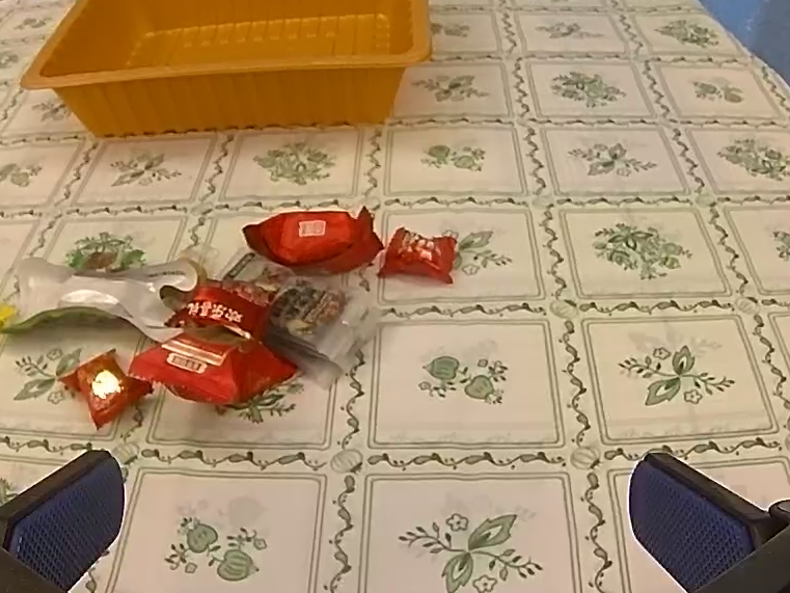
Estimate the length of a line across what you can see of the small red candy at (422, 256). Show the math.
Physical size: about 3.6 cm
Endpoints: (385, 251), (452, 261)
Size in pixels = sqrt((452 - 385)^2 + (261 - 251)^2) = 68 px
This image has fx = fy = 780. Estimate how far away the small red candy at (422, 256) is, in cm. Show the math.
Distance from the camera = focal length * physical size / size in pixels = 780 * 3.6 / 68 = 41.3 cm
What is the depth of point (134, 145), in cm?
52.2
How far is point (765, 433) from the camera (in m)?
0.315
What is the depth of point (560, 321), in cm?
37.8
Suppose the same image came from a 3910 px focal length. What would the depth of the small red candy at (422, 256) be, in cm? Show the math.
Distance from the camera = focal length * physical size / size in pixels = 3910 * 3.6 / 68 = 207.0 cm
